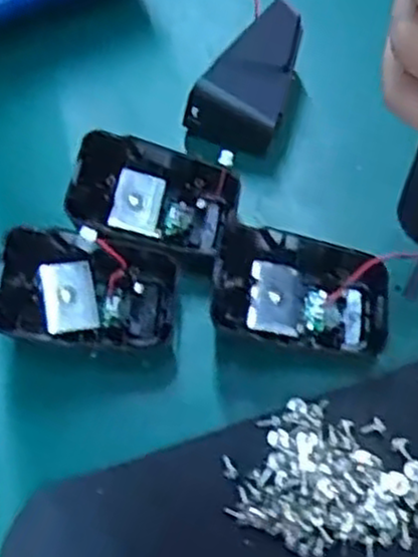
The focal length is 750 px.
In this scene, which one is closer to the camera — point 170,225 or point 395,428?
point 395,428

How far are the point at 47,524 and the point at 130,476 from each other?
0.033 meters

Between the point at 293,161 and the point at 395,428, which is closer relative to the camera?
the point at 395,428

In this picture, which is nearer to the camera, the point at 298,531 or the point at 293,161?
the point at 298,531

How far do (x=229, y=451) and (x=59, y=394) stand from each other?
2.75 inches

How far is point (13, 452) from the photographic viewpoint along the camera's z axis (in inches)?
11.52

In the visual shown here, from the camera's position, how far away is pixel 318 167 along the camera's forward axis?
34.0 cm

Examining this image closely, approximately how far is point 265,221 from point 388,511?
0.126 m

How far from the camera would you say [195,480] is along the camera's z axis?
28.5 centimetres

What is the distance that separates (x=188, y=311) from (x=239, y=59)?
0.109 meters

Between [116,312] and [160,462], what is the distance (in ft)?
0.196

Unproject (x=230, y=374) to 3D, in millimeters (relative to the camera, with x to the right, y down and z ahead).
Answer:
(9, 38, 306)

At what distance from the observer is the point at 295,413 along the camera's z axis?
0.291m

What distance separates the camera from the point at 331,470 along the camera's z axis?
0.283 metres

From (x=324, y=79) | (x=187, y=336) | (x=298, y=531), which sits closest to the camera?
(x=298, y=531)

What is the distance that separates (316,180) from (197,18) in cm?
11.4

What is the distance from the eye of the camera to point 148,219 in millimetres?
313

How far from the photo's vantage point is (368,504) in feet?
0.911

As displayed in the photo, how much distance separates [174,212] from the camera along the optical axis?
0.318m

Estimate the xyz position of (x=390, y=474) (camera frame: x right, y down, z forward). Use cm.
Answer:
(6.6, 7.1, 28.2)

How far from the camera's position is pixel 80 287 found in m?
0.302

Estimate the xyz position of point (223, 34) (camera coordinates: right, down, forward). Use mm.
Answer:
(7, -125, 371)

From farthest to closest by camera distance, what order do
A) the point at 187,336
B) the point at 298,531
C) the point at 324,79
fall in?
the point at 324,79 > the point at 187,336 > the point at 298,531
